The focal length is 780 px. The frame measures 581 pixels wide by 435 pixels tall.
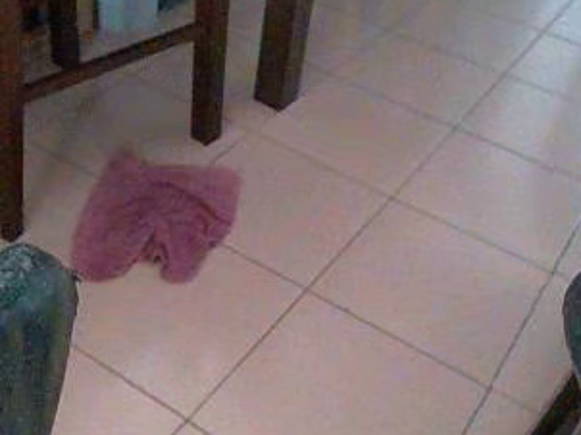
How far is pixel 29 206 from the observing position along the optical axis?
118.7 centimetres

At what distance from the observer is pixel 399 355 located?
41.81 inches

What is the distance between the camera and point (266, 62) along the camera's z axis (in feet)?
4.669

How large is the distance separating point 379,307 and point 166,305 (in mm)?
308

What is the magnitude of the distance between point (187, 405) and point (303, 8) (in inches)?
28.84

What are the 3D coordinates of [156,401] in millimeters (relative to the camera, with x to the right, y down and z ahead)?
(-171, 234, 960)

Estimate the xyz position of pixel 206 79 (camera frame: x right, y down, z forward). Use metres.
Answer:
(-0.139, -0.223, 1.254)

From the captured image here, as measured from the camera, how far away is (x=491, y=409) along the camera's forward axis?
39.94 inches

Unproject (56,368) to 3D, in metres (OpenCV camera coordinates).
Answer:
(-0.028, 0.018, 0.091)

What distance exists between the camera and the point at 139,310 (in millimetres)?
1064

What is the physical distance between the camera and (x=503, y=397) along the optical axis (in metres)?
1.030

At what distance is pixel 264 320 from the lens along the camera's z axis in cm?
107.7

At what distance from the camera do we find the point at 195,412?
0.955m

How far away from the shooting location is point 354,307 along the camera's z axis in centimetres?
111.7

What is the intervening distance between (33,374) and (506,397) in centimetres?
102.5
